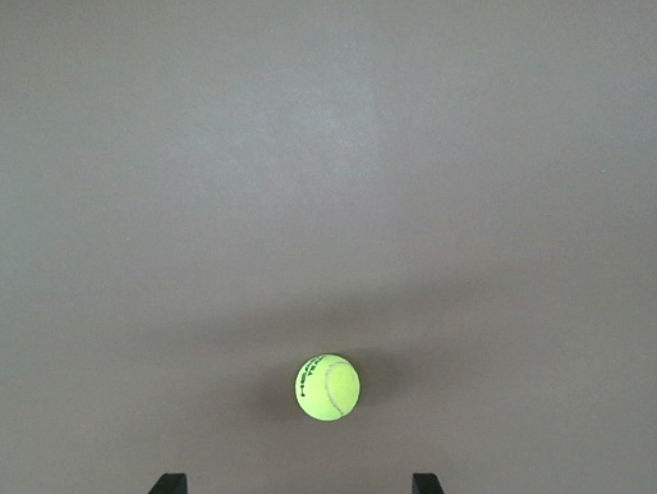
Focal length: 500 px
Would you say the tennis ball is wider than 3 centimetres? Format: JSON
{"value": true}
